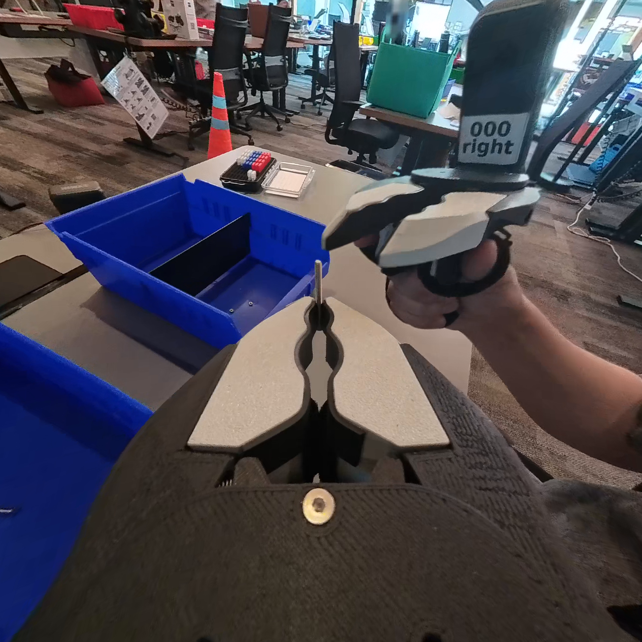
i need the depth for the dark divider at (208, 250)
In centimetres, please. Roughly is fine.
39
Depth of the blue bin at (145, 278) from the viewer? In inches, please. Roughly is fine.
11
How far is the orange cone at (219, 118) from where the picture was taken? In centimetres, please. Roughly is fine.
181
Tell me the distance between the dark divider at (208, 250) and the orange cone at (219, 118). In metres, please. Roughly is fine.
1.98
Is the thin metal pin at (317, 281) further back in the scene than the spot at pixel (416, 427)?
yep
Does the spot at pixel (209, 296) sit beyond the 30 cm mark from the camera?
yep
